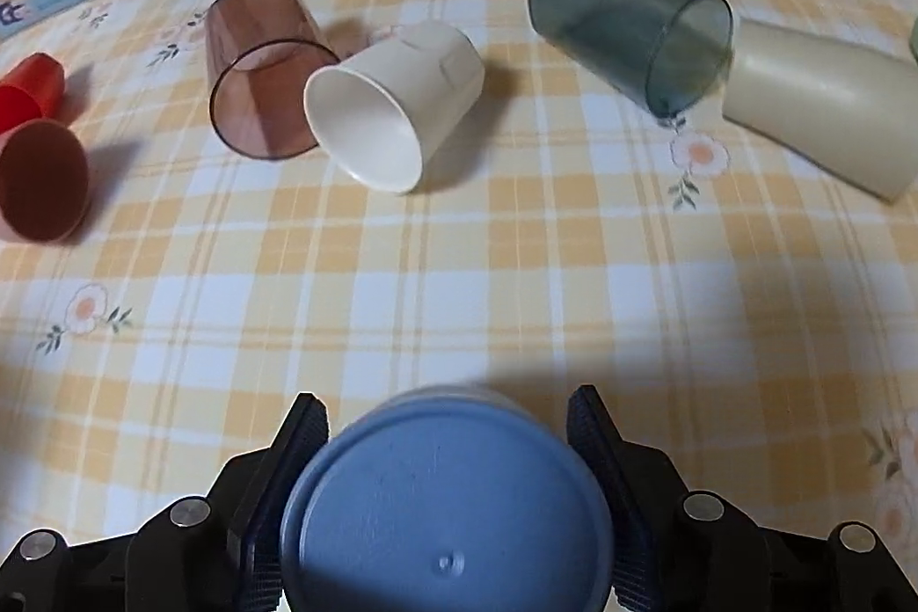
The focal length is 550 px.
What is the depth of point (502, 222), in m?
0.235
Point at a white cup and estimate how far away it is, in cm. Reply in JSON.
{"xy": [356, 113], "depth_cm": 24.3}
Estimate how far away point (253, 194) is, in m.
0.261
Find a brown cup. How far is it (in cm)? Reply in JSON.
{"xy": [268, 46], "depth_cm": 21.6}
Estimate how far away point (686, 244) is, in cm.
21.8
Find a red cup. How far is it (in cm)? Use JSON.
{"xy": [24, 189], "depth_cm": 24.2}
